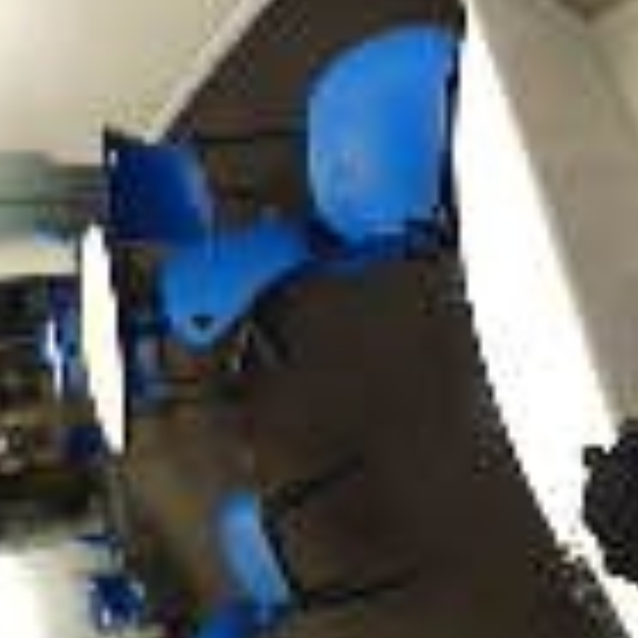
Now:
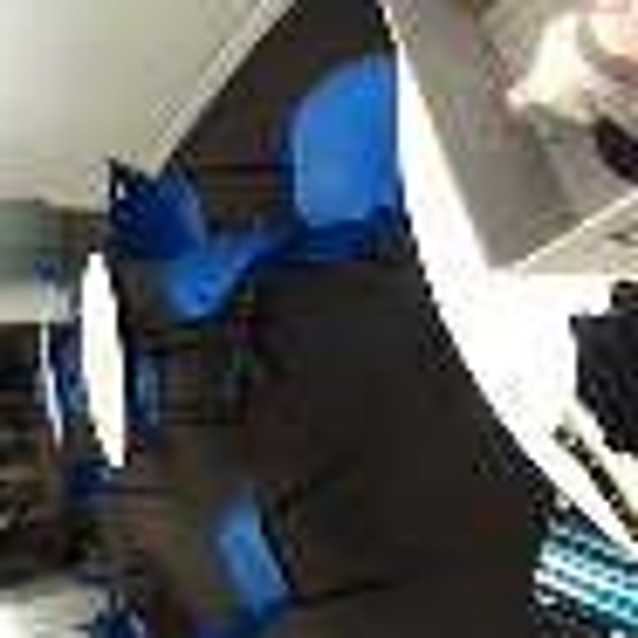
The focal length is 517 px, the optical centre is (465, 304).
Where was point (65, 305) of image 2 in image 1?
[68, 259]
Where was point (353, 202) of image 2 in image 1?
[379, 204]
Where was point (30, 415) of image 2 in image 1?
[35, 360]
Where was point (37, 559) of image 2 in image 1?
[41, 505]
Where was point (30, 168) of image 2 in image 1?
[30, 122]
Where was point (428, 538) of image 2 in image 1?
[438, 544]
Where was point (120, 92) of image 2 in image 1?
[124, 44]
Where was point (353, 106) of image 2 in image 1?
[381, 90]
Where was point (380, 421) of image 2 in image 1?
[393, 419]
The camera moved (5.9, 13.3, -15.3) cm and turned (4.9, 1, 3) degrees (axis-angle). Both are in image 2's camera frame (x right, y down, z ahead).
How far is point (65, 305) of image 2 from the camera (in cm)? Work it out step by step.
Match in image 1: (68, 259)
Lens distortion: too large to triangulate
Depth ≈ 447.2 cm
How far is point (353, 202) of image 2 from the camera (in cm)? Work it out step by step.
Match in image 1: (379, 204)
Lens distortion: small
Without the rotation = (379, 204) rotated by (-4.9, -1, -3) degrees = (367, 254)
Parallax in y = 254 - 202 = 52 px
Pixels from centre = 254 - 304 = -50 px
Depth = (focal length · move down - pixels from centre · move ahead) / parallax = (517 · 13.3 - (-50) · (-15.3)) / 52 = (6876.1 - 765) / 52 = 6111.1 / 52 = 117.5 cm
